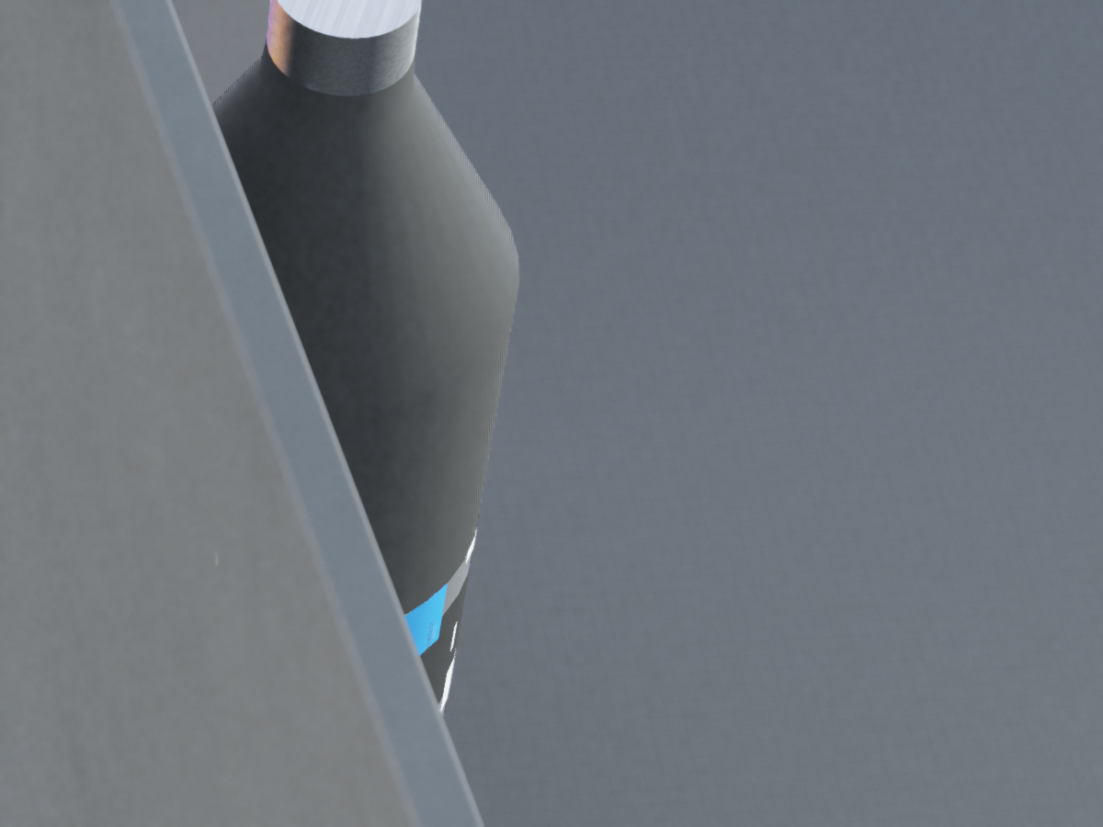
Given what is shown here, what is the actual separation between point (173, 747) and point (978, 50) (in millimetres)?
1753

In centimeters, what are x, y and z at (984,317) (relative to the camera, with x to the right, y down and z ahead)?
(23.7, -5.3, 210.8)

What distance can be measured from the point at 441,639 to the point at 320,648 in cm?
44.0

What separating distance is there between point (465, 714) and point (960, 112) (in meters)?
0.54

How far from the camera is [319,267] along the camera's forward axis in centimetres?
78.6

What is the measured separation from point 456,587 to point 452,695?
1.01 m

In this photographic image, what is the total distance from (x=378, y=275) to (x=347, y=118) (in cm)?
3.5

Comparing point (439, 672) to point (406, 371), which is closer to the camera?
point (406, 371)

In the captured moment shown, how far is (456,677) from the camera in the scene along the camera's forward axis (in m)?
1.90

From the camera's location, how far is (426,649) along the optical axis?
2.900 ft

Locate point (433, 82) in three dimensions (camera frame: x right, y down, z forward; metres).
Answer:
(-0.067, -0.187, 2.176)

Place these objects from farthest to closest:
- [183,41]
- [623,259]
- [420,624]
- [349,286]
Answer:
1. [623,259]
2. [420,624]
3. [349,286]
4. [183,41]

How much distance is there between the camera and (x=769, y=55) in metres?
2.23

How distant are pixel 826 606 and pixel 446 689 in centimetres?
105.1

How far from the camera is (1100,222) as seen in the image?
7.113 ft

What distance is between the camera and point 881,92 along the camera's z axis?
221.7cm

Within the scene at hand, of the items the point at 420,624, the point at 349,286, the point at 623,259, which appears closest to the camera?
the point at 349,286

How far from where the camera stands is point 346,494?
45.2 cm

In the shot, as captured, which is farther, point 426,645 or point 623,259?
point 623,259

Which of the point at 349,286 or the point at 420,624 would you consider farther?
the point at 420,624

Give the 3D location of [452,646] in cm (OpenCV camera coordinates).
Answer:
(-2.3, 5.5, 90.5)

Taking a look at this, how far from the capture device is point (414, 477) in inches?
32.47

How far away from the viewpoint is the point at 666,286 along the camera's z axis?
2.09 m
